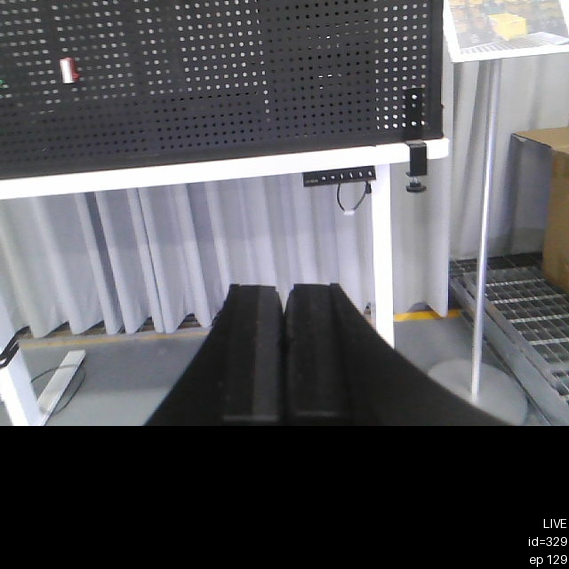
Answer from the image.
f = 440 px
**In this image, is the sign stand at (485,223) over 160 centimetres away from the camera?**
no

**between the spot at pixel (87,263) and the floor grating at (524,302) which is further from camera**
The spot at pixel (87,263) is the farther one.

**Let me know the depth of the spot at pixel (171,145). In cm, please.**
I'd estimate 79.4 centimetres.

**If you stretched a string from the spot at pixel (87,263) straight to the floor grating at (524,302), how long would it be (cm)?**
approx 150.9 centimetres

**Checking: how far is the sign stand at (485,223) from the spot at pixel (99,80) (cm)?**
91.9 centimetres

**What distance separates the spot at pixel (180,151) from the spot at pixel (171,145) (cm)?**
roughly 1.9 centimetres

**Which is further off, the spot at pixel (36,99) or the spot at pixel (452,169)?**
The spot at pixel (452,169) is more distant.

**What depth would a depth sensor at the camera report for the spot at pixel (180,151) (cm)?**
About 79.8 centimetres.

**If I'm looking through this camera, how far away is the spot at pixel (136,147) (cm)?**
79.3 centimetres from the camera.

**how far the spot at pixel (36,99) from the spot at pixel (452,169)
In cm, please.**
Around 133.1 centimetres.

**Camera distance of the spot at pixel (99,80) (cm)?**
75.6 centimetres from the camera.

